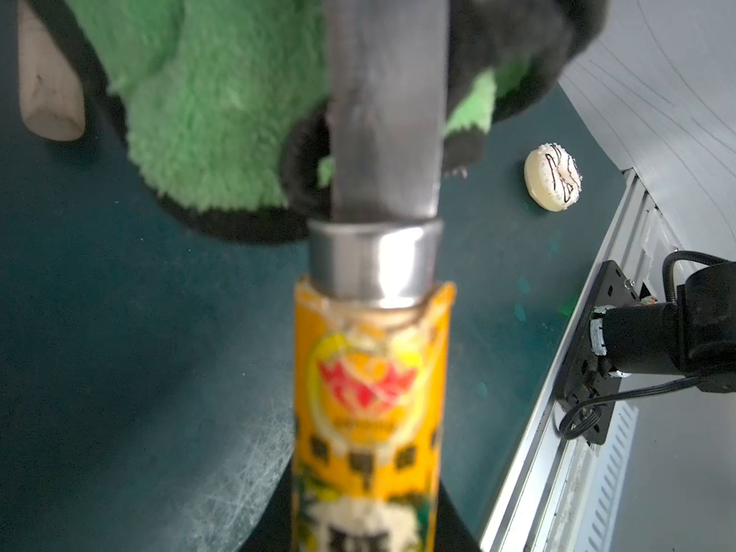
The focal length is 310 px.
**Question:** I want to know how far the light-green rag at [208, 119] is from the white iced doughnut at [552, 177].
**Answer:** ~0.355m

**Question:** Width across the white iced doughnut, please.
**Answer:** ~0.061m

